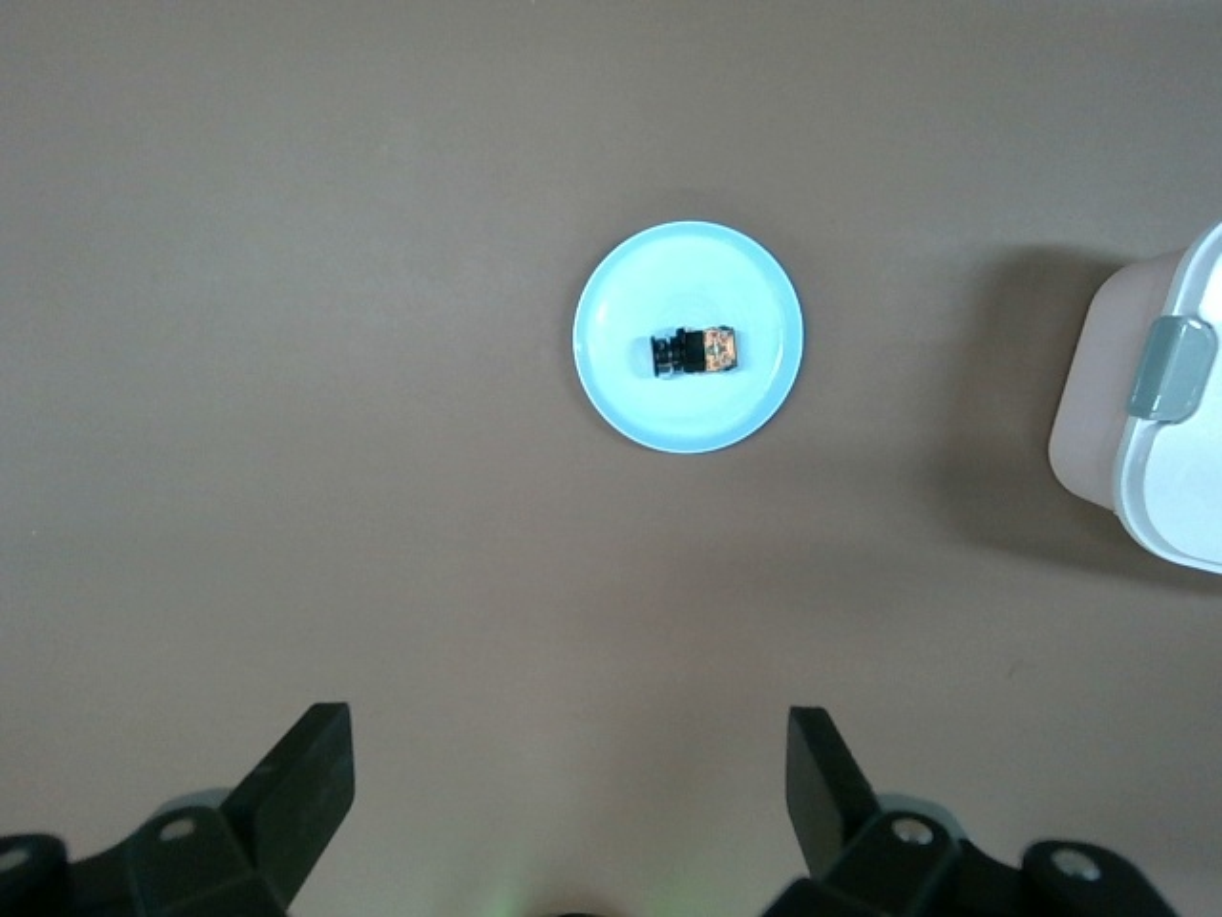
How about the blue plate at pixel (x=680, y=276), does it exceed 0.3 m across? no
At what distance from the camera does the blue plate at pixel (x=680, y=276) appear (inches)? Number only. 24
